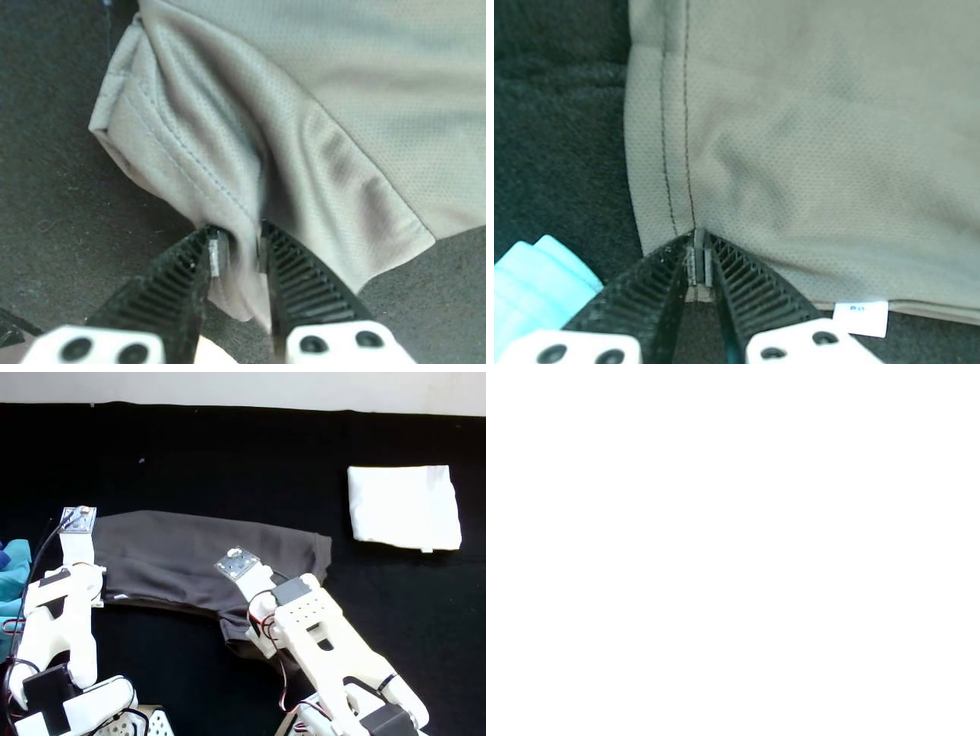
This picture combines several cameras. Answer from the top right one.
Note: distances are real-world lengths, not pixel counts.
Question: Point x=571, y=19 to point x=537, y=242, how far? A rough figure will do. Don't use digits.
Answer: nine centimetres

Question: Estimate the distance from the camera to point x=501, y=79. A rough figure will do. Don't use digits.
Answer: fourteen centimetres

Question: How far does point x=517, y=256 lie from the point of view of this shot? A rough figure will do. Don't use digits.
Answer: thirteen centimetres

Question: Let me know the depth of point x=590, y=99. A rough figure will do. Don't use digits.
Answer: thirteen centimetres

